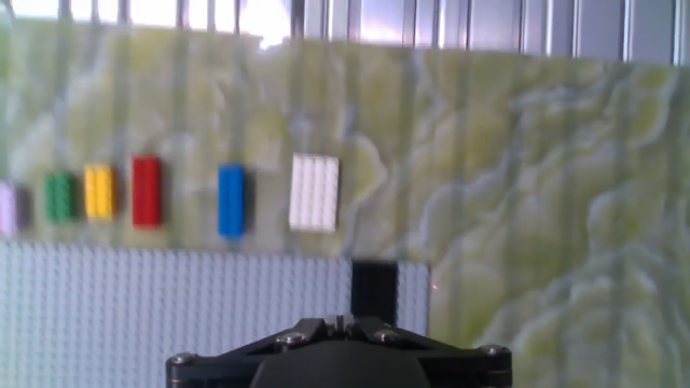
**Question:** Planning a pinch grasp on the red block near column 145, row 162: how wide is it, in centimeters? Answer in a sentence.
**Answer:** For the red block near column 145, row 162, the width is 1.7 centimeters.

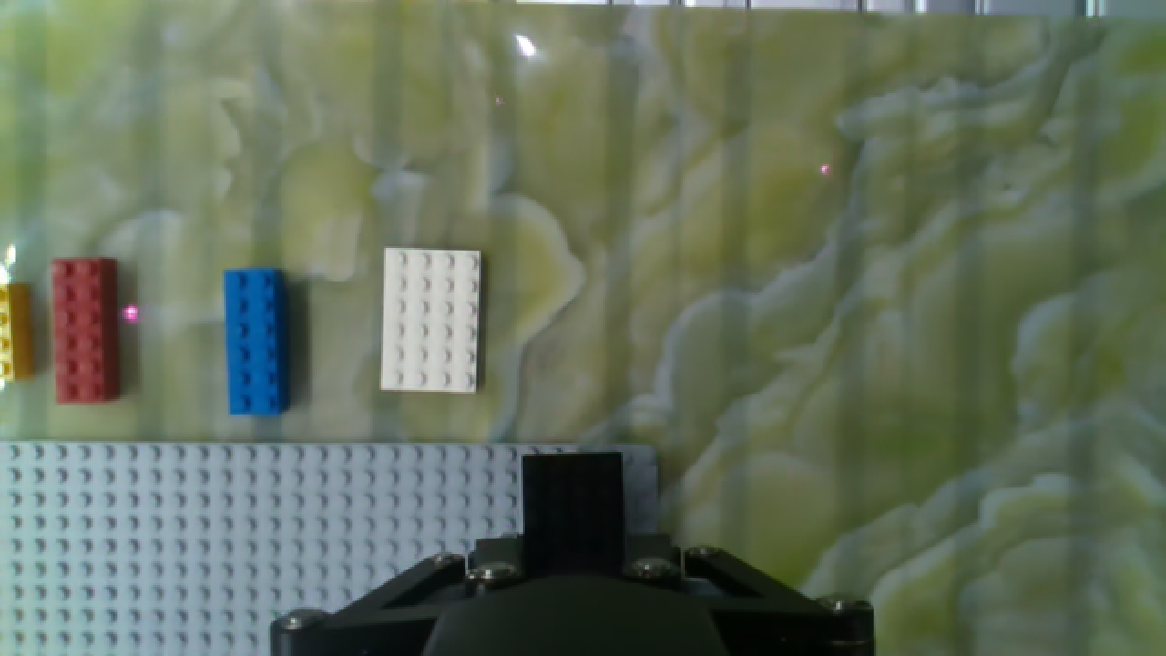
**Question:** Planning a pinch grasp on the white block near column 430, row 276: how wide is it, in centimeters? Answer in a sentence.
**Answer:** For the white block near column 430, row 276, the width is 3.2 centimeters.

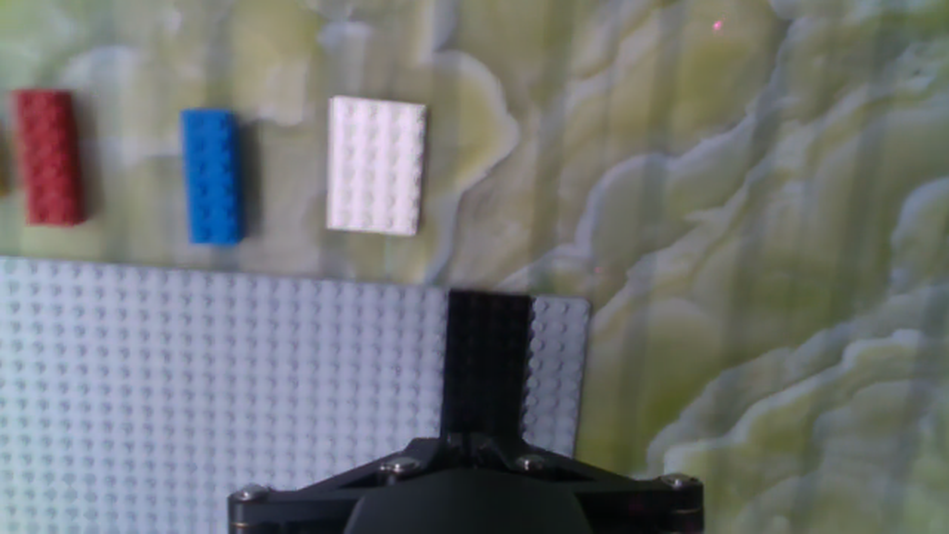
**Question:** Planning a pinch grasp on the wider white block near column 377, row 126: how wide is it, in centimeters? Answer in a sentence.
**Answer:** For the wider white block near column 377, row 126, the width is 3.3 centimeters.

